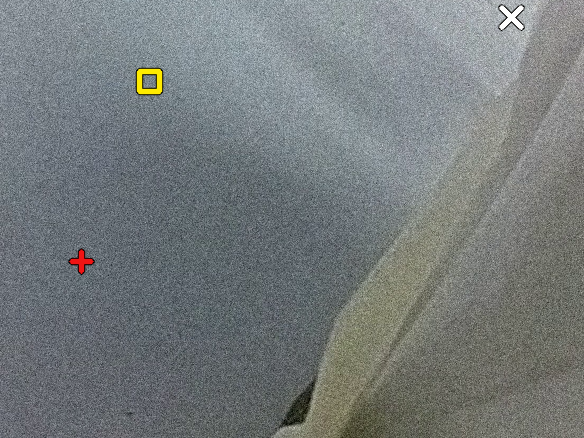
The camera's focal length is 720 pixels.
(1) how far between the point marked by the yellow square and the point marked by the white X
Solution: Close to 33 centimeters.
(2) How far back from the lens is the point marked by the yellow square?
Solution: About 39 centimeters from the camera.
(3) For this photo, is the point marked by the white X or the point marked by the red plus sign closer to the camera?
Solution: That would be the point marked by the red plus sign.
